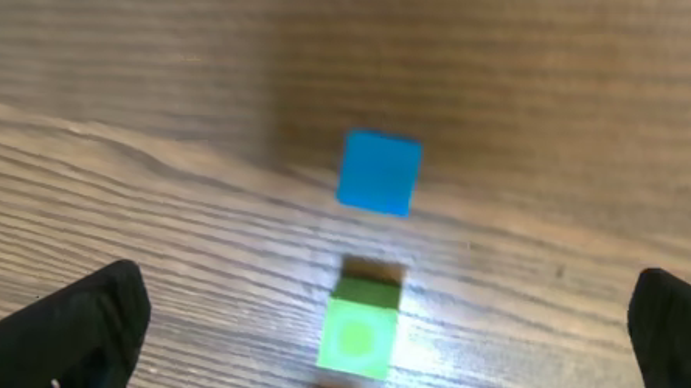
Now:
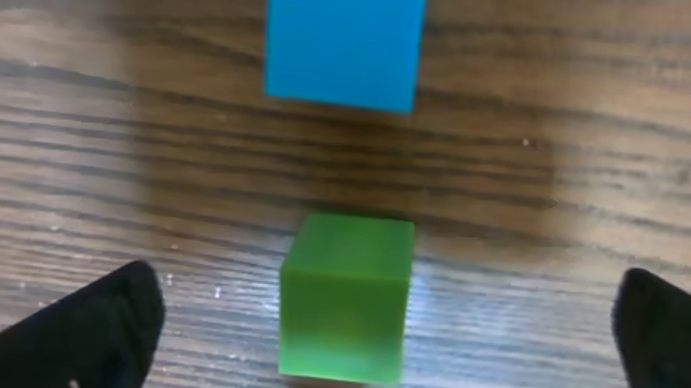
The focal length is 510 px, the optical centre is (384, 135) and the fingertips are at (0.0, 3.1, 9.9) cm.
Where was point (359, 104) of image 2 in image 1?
[381, 213]
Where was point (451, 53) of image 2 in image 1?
[430, 191]
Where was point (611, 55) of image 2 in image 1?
[517, 201]
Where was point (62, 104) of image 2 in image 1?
[205, 198]
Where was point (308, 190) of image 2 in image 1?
[342, 262]
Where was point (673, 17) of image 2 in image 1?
[550, 184]
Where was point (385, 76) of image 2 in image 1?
[396, 198]
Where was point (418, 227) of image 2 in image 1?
[404, 291]
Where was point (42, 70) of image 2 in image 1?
[200, 178]
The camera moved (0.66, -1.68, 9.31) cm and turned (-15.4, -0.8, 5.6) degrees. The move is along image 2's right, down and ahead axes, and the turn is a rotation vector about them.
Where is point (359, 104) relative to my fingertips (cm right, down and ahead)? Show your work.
Match in image 1: (381, 213)
Lens distortion: small
Corrected for the turn = (381, 213) rotated by (15.4, 0.8, -5.6) degrees = (389, 75)
Disparity in x = 389 - 359 = 30 px
Pixels from centre = 389 - 384 = 5 px
Depth = (focal length × move right - pixels from centre × move ahead) / disparity = (510 × 0.66 - 5 × 9.31) / 30 = (336.6 - 46.55) / 30 = 290.05 / 30 = 9.7 cm
Right of the camera = (x - centre x) × depth / focal length = (359 - 384) × 9.7 / 510 = -0.5 cm
Down from the camera = (y - centre y) × depth / focal length = (104 - 135) × 9.7 / 510 = -0.6 cm
Offset = (right, down, depth) - fingertips = (-0.5, -0.6, 9.7) - (0.0, 3.1, 9.9) = (-0.5, -3.7, -0.2) cm
Is that point where the fingertips would close? no
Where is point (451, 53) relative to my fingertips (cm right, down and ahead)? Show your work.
Match in image 1: (430, 191)
Lens distortion: small, but the parallax is too slight for a reliable depth
Estimated depth ≈ 11.3 cm
Right of the camera = (x - centre x) × depth / focal length = (451 - 384) × 11.3 / 510 = 1.5 cm
Down from the camera = (y - centre y) × depth / focal length = (53 - 135) × 11.3 / 510 = -1.8 cm
Offset = (right, down, depth) - fingertips = (1.5, -1.8, 11.3) - (0.0, 3.1, 9.9) = (1.5, -4.9, 1.4) cm
Is that point where the fingertips would close? no
